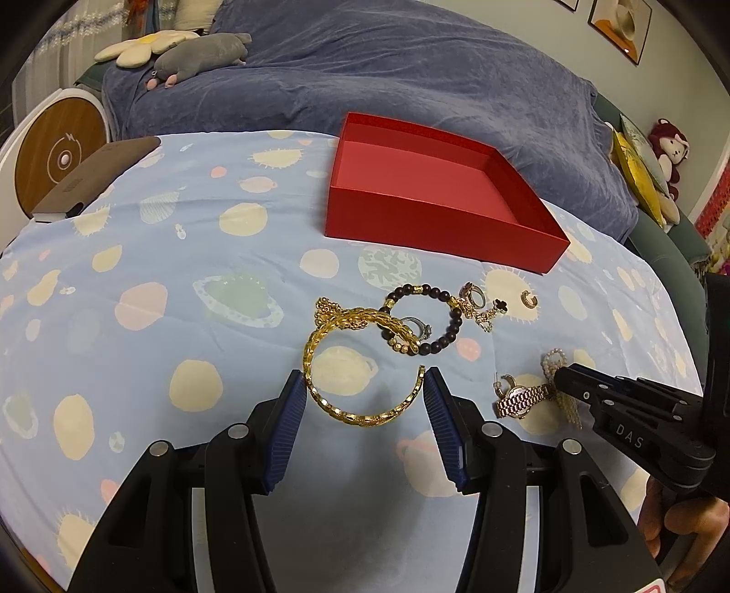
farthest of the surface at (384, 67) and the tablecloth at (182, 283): the surface at (384, 67)
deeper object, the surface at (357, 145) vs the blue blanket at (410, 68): the blue blanket at (410, 68)
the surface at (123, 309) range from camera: 15.1cm
